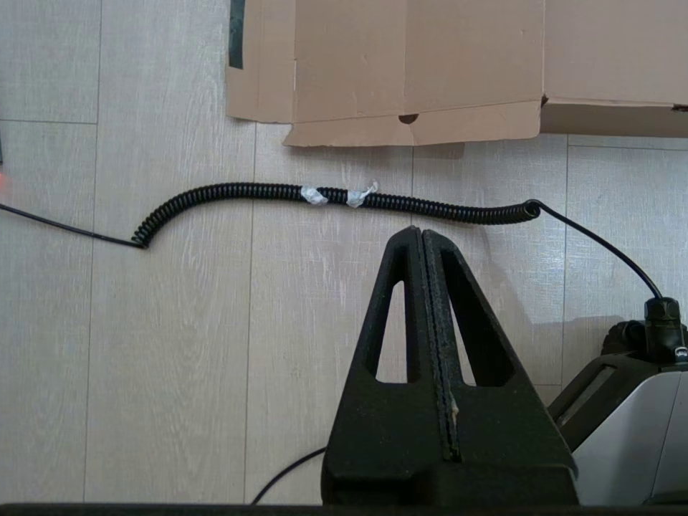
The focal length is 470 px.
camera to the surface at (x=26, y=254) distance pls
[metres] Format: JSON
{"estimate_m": 0.636}
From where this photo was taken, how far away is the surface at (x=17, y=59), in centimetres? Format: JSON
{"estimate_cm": 63.3}
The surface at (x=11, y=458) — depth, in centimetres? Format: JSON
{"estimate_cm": 63.9}
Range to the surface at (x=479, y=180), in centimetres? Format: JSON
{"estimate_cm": 60.5}
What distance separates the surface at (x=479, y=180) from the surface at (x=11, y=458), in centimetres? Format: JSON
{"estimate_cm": 71.9}
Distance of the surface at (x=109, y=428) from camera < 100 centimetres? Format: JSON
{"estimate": true}
